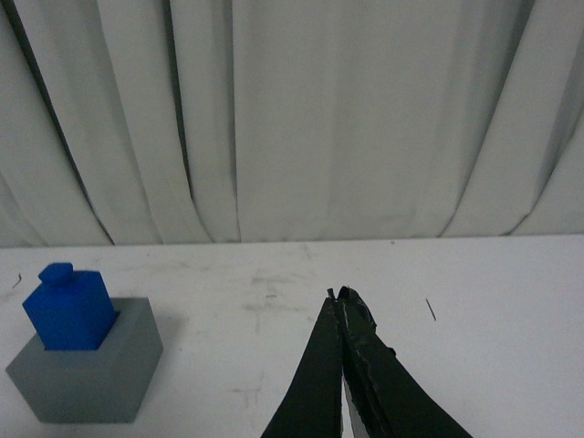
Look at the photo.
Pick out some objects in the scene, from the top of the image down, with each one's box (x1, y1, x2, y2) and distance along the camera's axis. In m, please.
white curtain: [0, 0, 584, 246]; 0.477 m
blue block: [23, 263, 116, 350]; 0.296 m
gray box: [6, 298, 162, 423]; 0.312 m

